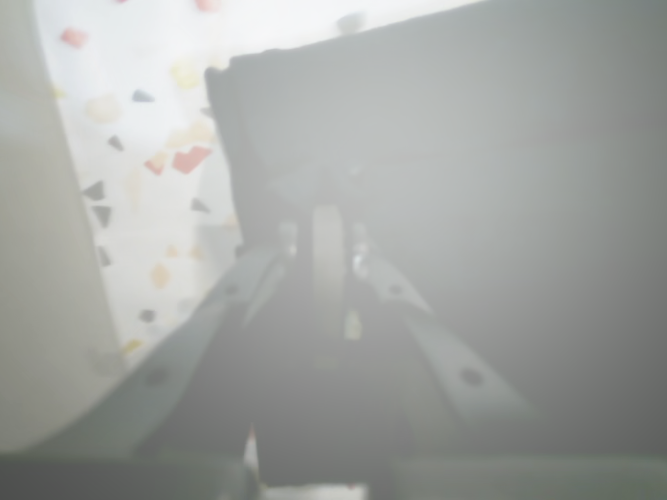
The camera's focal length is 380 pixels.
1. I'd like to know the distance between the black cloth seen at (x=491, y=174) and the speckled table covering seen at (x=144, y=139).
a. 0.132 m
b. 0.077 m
a
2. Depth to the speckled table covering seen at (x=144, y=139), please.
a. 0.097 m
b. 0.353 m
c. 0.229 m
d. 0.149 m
d
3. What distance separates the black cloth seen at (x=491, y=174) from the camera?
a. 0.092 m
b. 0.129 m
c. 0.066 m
b
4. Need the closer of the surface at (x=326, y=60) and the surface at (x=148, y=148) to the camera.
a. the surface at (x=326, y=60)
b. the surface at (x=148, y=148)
a
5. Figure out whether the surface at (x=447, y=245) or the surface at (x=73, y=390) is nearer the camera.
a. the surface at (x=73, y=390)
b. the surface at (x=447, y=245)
b
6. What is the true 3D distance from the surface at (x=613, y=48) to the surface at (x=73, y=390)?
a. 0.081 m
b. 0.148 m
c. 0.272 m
c
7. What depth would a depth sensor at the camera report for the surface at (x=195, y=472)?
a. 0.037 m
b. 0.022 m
a
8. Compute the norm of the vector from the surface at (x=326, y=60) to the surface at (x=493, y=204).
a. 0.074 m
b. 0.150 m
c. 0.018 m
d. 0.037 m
a
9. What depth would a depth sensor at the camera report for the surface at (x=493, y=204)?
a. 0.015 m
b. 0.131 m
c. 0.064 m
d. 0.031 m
b
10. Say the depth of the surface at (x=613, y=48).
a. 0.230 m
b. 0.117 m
b
